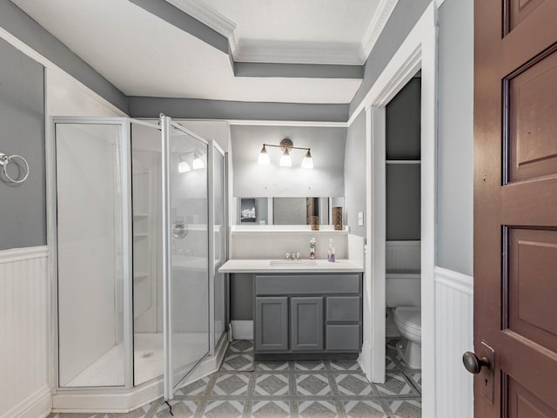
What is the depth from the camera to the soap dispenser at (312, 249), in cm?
293.6
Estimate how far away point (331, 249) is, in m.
2.830
